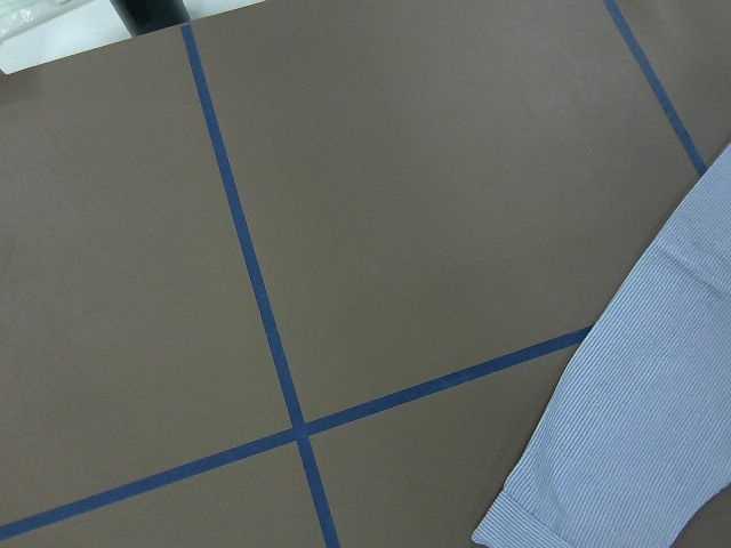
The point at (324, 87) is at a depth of 49.7 centimeters.
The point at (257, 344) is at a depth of 43.6 centimeters.
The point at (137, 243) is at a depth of 45.9 centimeters.
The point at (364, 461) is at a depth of 41.1 centimeters.
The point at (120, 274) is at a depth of 45.2 centimeters.
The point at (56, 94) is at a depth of 49.8 centimeters.
